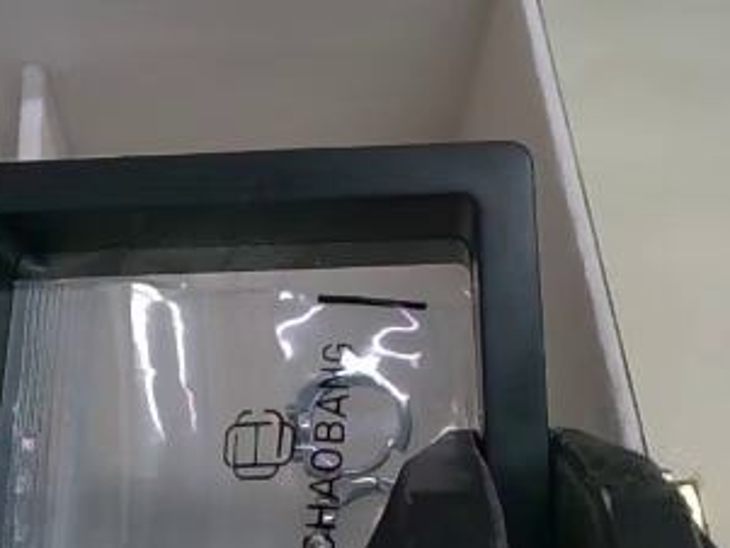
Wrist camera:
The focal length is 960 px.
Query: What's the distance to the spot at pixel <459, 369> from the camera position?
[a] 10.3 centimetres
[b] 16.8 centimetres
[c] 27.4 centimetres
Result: a
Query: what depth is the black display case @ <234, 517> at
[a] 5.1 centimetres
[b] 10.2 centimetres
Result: b
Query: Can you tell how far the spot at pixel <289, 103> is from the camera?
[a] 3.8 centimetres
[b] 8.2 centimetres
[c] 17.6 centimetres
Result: c
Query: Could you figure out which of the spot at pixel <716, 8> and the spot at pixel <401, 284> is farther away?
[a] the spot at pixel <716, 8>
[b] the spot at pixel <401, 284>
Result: a
